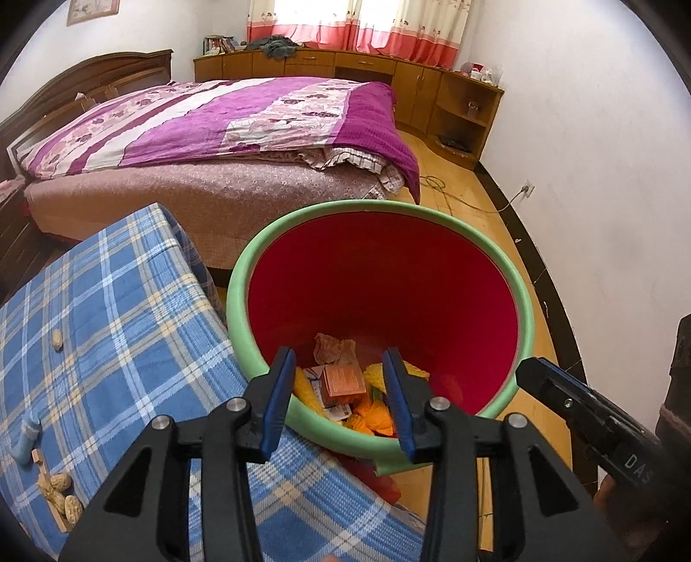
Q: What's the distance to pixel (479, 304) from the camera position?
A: 0.250 meters
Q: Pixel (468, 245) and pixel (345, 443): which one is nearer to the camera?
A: Pixel (345, 443)
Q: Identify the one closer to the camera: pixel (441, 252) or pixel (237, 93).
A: Pixel (441, 252)
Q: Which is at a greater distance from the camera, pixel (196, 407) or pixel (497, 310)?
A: Pixel (497, 310)
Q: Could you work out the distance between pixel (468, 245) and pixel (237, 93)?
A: 1.475 meters
